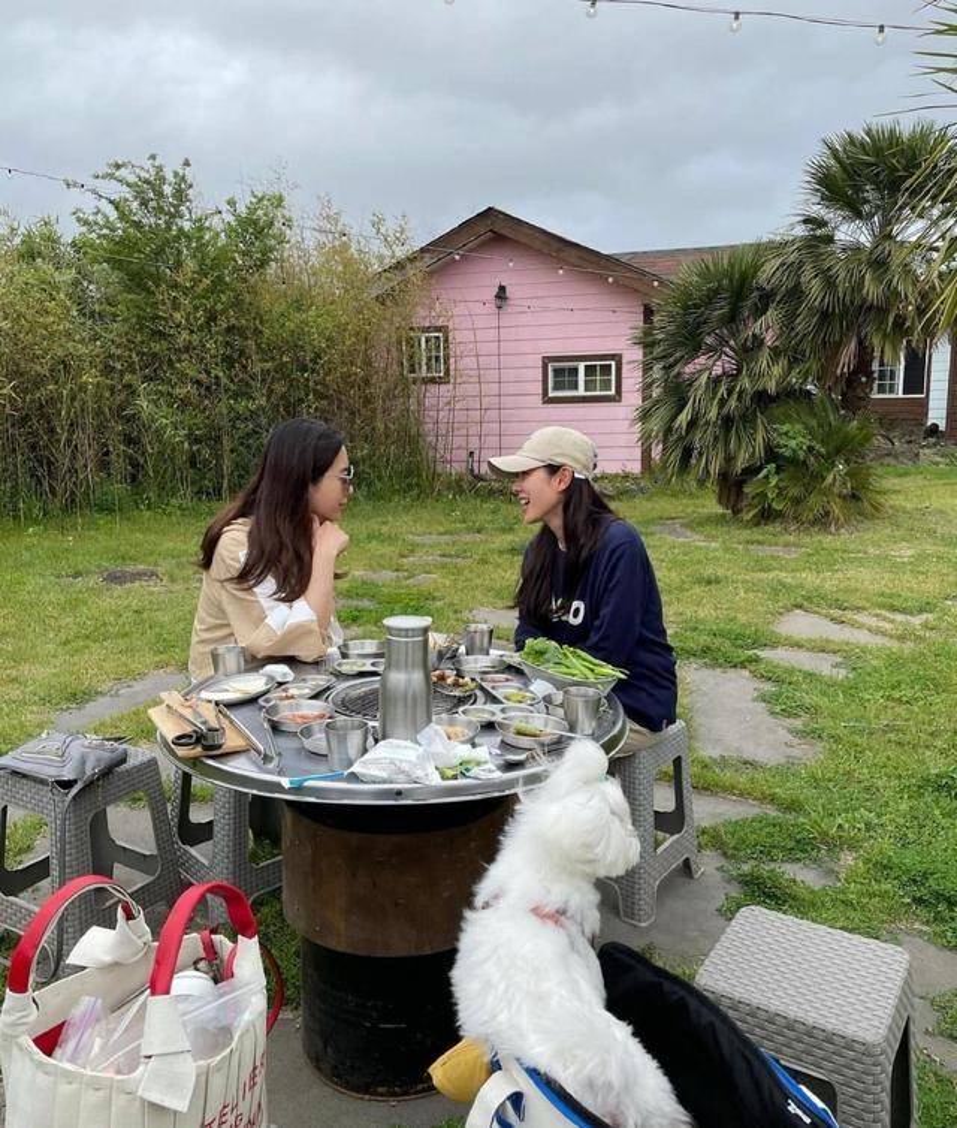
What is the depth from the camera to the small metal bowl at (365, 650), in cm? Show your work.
Edges: (340, 649), (384, 649)
Physical size across the line of sight ≈ 14.9 cm
Apparent size = 384 − 340 = 44 px
Focal length ≈ 920 px
Depth = focal length × physical size / apparent size = 920 × 14.9 / 44 = 311.5 cm
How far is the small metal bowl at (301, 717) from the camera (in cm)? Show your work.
Edges: (263, 717), (332, 713)
Physical size across the line of sight ≈ 18.6 cm
Apparent size = √((332 − 263)² + (717 − 713)²) = 69 px
Depth = focal length × physical size / apparent size = 920 × 18.6 / 69 = 248.0 cm
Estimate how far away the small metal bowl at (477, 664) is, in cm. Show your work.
Edges: (455, 666), (506, 664)
Physical size across the line of sight ≈ 16.7 cm
Apparent size = √((506 − 455)² + (666 − 664)²) = 51 px
Depth = focal length × physical size / apparent size = 920 × 16.7 / 51 = 301.3 cm
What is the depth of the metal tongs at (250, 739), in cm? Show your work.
Edges: (222, 705), (272, 768)
Physical size across the line of sight ≈ 19.9 cm
Apparent size = √((272 − 222)² + (768 − 705)²) = 80 px
Depth = focal length × physical size / apparent size = 920 × 19.9 / 80 = 228.8 cm
